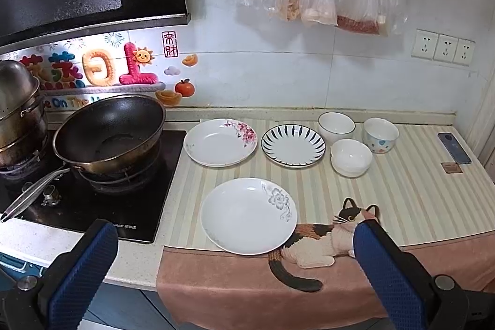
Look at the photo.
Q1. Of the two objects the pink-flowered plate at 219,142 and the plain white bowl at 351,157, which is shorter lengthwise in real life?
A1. the plain white bowl

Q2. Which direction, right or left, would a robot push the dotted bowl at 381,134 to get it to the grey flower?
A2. left

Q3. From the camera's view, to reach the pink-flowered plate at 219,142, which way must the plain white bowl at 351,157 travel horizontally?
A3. left

